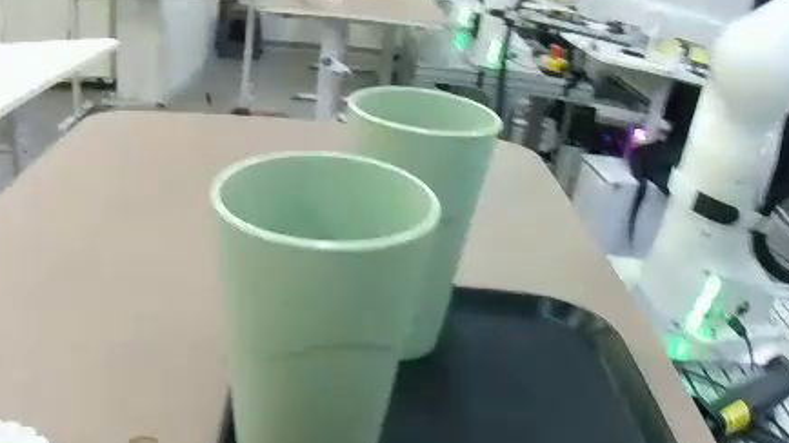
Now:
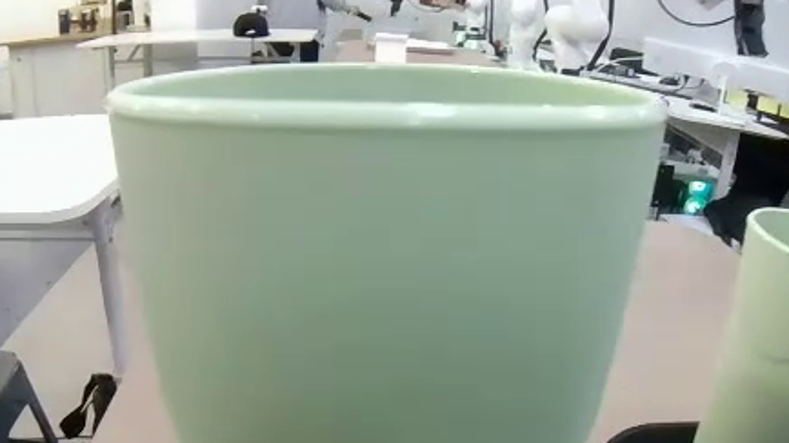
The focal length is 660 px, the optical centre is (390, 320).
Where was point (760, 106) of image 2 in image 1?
[693, 55]
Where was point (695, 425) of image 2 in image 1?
hidden
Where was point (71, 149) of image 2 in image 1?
out of view
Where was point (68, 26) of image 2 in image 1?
out of view
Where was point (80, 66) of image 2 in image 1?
out of view
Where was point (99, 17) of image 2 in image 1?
out of view
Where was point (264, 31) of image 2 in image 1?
out of view
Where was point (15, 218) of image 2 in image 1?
out of view
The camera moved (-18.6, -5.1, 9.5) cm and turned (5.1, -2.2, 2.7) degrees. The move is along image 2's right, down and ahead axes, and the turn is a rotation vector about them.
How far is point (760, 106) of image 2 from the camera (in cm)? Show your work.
In image 1: (693, 55)
Lens distortion: too large to triangulate
Depth ≈ 193.9 cm
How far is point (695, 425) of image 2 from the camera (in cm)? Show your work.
In image 1: hidden, so can't triangulate
Depth ≈ 38.5 cm
